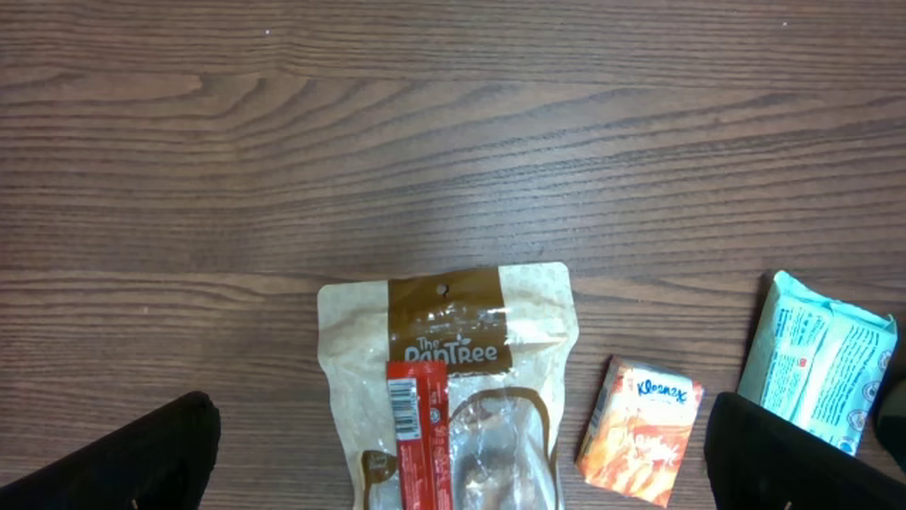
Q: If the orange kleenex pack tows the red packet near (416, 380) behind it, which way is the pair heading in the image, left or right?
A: Right
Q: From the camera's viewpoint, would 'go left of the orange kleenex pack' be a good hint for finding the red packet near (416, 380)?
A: Yes
